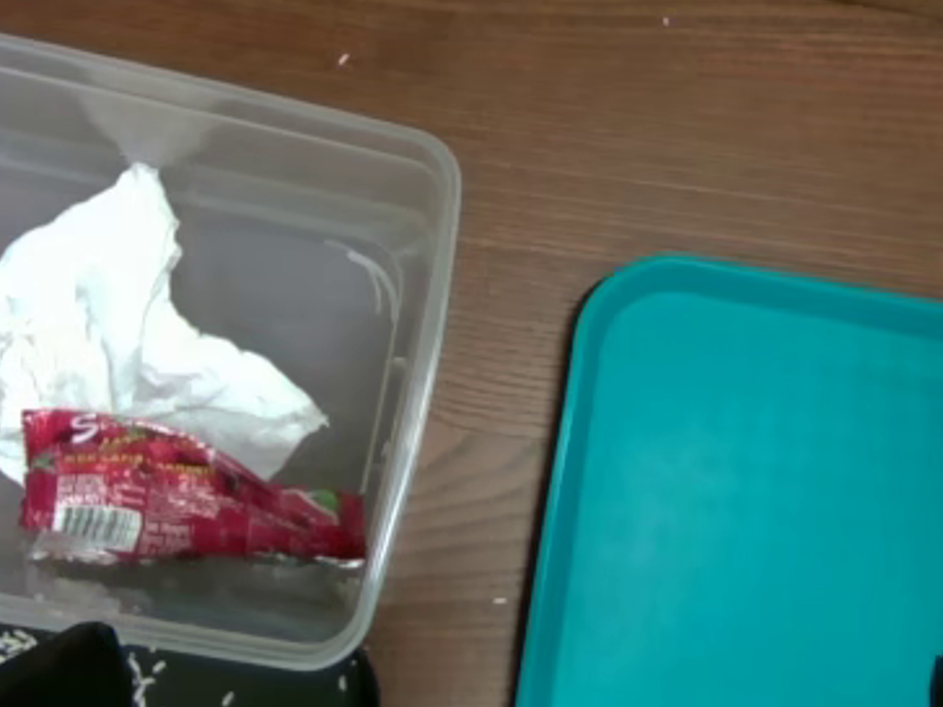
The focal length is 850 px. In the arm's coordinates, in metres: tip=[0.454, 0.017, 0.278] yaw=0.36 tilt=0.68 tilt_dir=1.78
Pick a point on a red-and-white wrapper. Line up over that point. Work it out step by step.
Red-and-white wrapper: at (136, 495)
Going straight down, the gripper lands at: (448, 583)
Offset right in the picture ≈ -0.124 m
Offset up in the picture ≈ 0.033 m
Picture right, in the arm's axes = (cos(yaw), sin(yaw)) = (cos(0.36), sin(0.36)) = (0.936, 0.352)
Picture up, in the arm's axes = (-sin(yaw), cos(yaw)) = (-0.352, 0.936)
Move = offset right × picture right + offset up × picture up = -0.124 × (0.936, 0.352) + 0.033 × (-0.352, 0.936) = (-0.128, -0.013) m
Goal = tip + move = (0.454, 0.017) + (-0.128, -0.013) = (0.326, 0.004) m
Distance to move = √((-0.128)² + (-0.013)²) = 0.129 m
Already lined up (within 0.02 m)? 0.129 ≥ 0.02, so no
